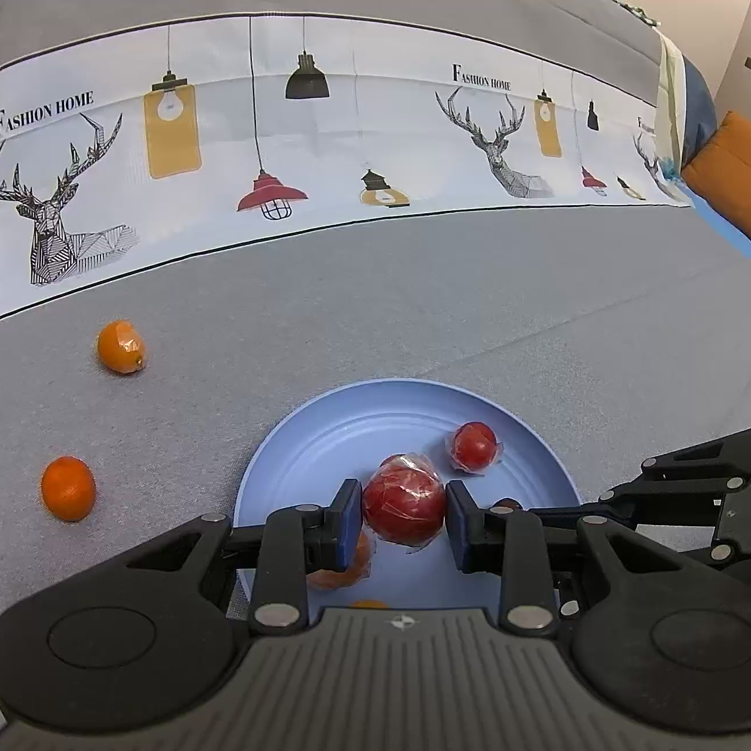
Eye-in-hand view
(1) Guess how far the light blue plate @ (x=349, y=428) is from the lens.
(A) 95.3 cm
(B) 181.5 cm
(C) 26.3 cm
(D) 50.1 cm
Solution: C
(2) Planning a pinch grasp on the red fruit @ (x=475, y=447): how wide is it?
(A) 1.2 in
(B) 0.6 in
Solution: A
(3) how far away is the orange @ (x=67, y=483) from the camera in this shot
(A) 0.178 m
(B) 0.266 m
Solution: A
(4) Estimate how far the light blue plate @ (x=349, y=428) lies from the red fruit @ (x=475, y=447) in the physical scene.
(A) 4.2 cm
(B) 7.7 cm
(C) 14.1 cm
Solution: B
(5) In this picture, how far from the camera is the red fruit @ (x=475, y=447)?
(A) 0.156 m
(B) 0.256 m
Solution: B
